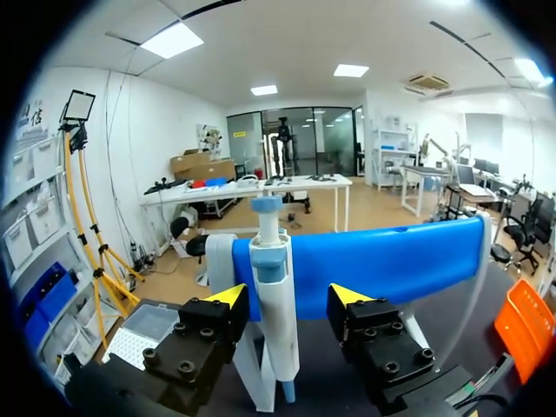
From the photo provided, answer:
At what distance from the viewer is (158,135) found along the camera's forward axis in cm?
220.4

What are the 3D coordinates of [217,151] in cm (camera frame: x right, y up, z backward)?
(-186.8, 177.2, -447.7)

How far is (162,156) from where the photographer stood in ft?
7.810

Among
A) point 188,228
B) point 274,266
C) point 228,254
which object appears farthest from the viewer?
point 188,228

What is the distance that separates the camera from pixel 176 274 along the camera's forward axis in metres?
1.662

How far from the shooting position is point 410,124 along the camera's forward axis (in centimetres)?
351.2

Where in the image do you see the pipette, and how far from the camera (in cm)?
[271,261], 8.8 cm

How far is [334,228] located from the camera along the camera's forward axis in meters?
2.407

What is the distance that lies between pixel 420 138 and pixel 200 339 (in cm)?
541.5

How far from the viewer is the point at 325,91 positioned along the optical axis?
162.14 inches

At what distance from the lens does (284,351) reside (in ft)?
0.335

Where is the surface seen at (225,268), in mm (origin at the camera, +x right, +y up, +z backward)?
(-44, -36, -124)

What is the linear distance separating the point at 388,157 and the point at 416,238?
15.169 feet

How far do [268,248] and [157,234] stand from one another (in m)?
2.820

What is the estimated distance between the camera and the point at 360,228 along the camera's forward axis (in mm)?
2325

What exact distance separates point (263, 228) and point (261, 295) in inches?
1.51

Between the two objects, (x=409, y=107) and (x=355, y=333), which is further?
(x=409, y=107)

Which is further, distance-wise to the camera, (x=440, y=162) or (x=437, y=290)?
(x=440, y=162)
